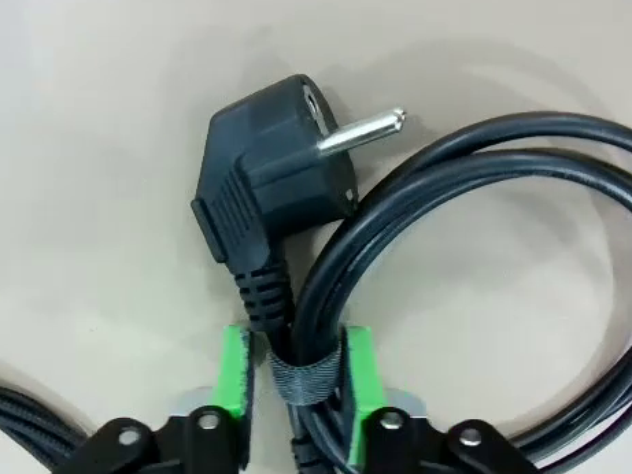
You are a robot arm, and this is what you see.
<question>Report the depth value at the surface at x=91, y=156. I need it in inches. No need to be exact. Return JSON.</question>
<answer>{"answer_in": 5}</answer>
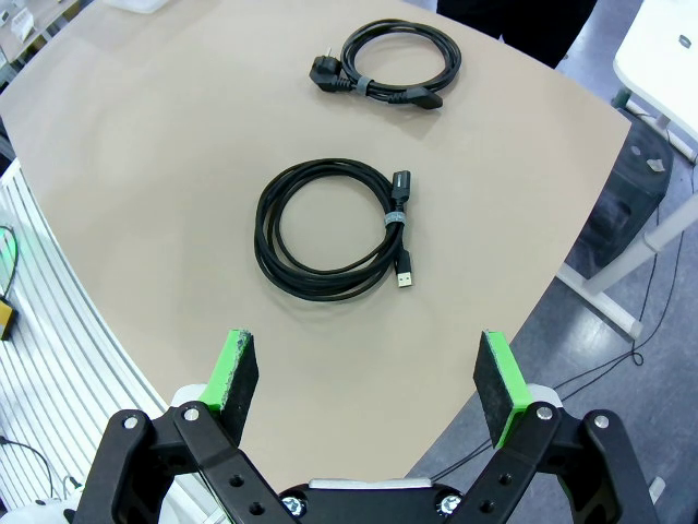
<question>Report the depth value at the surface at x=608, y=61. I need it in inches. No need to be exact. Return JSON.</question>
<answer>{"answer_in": 59}</answer>
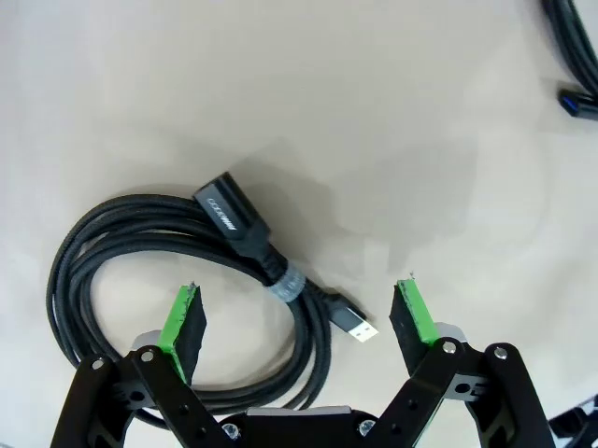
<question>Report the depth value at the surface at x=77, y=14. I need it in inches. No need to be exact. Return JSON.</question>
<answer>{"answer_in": 4}</answer>
